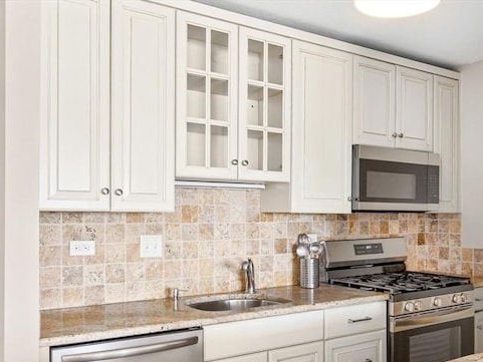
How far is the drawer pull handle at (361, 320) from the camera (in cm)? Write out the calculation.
Opposite edges: (348, 321), (372, 318)
Actual span: about 13.1 cm
Span in the image = sqrt((372 - 348)^2 + (321 - 318)^2) = 24 px
Focal length: about 520 px
Depth = focal length * actual span / span in the image = 520 * 13.1 / 24 = 283.8 cm
